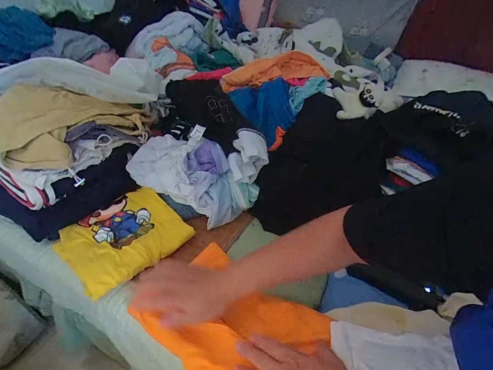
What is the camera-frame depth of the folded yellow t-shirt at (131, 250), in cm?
52.0
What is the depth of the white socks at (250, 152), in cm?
57.2
